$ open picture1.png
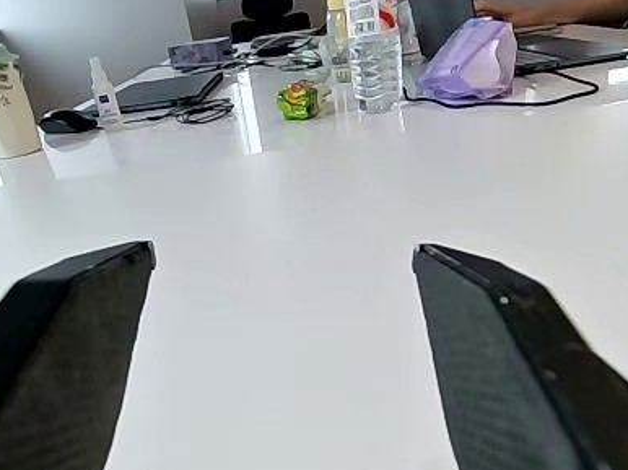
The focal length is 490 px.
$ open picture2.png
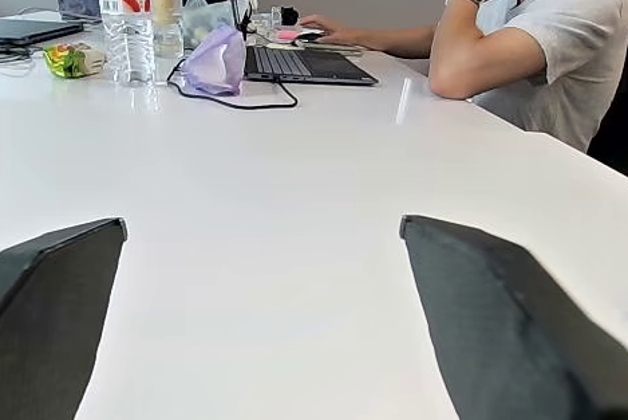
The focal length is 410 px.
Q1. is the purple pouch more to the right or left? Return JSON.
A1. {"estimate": "left"}

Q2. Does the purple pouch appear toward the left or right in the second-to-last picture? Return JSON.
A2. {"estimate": "right"}

